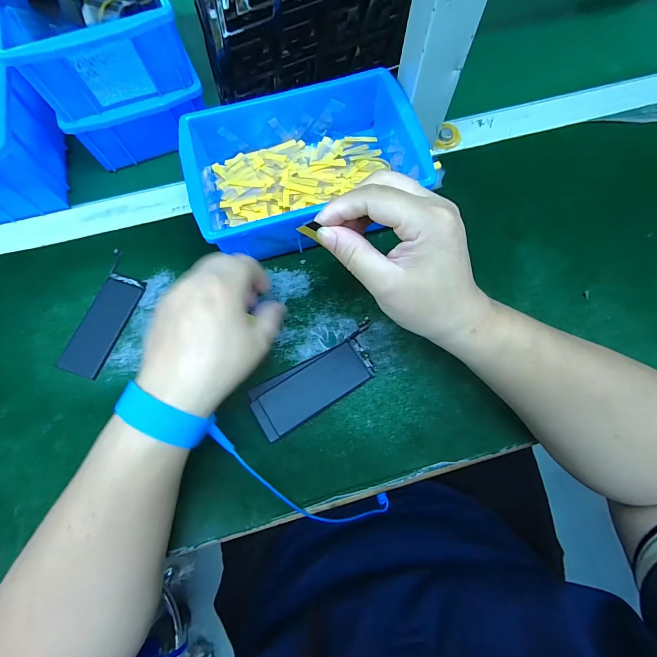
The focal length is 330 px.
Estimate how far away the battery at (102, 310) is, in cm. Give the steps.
Edges: (120, 254), (61, 369)
Physical span ≈ 11.8 cm
Span in the image = √((120 - 61)² + (369 - 254)²) = 129 px
Depth = focal length × physical span / span in the image = 330 × 11.8 / 129 = 30.2 cm
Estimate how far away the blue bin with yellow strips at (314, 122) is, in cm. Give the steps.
Edges: (187, 195), (425, 139)
Physical span ≈ 23.1 cm
Span in the image = √((425 - 187)² + (195 - 139)²) = 244 px
Depth = focal length × physical span / span in the image = 330 × 23.1 / 244 = 31.2 cm
